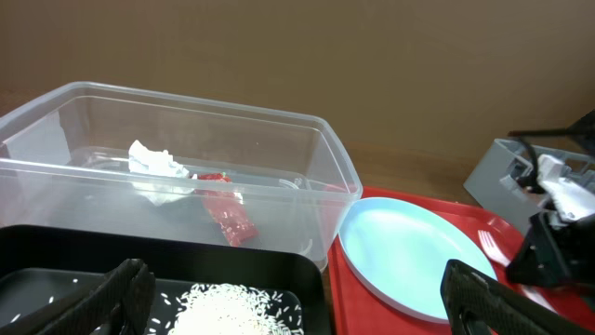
Depth-wise, along the approach, the black tray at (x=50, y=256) lies in front of the fingers by 4.7 in.
The sideways correction needed to align the end effector with the white plastic fork is 10.3 in to the right.
The remaining forward travel before the fingers are even with the red sachet is 5.6 in.
